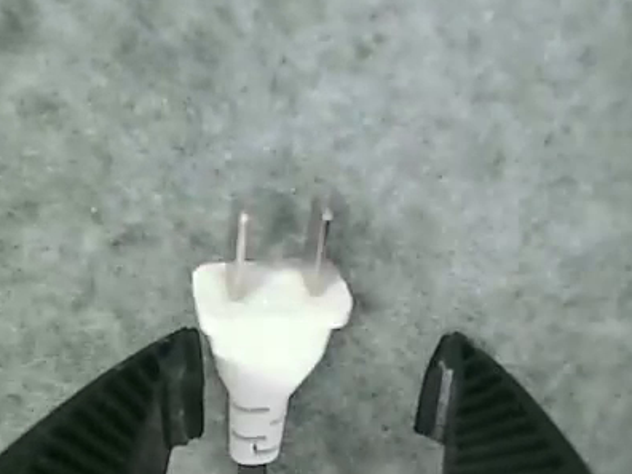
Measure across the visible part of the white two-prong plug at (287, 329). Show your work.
Physical size ≈ 2.5 cm
Endpoints: (211, 348), (348, 315)
Apparent size = sqrt((348 - 211)^2 + (348 - 315)^2) = 141 px
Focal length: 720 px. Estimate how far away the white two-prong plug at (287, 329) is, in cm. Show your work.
Depth = focal length * physical size / apparent size = 720 * 2.5 / 141 = 12.8 cm
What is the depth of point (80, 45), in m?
0.12
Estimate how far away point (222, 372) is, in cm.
13.2
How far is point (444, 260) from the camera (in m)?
0.13
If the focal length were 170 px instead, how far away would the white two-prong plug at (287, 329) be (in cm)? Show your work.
Depth = focal length * physical size / apparent size = 170 * 2.5 / 141 = 3.0 cm
